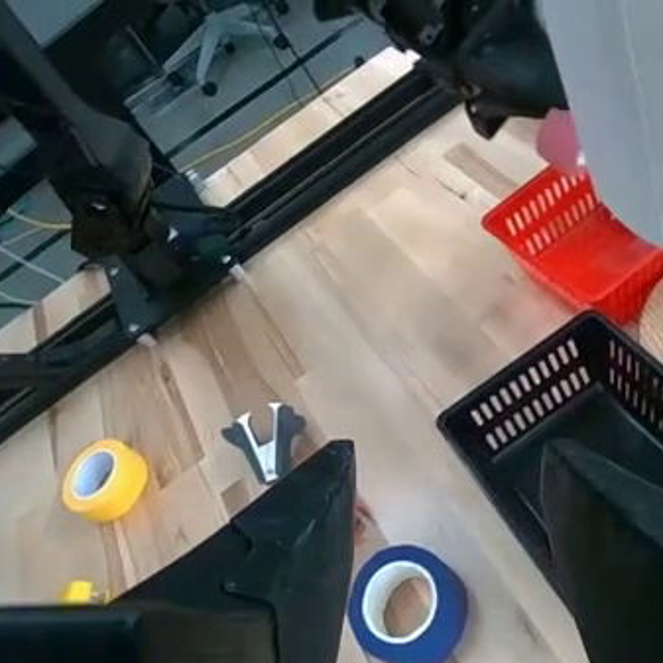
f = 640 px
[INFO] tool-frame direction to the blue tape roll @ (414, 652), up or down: down
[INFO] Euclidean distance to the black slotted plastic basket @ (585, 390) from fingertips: 29.1cm
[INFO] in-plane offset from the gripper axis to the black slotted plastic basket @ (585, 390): right 10.1cm / down 9.8cm
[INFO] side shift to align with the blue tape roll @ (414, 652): left 0.3cm
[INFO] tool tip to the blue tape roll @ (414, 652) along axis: 15.3cm
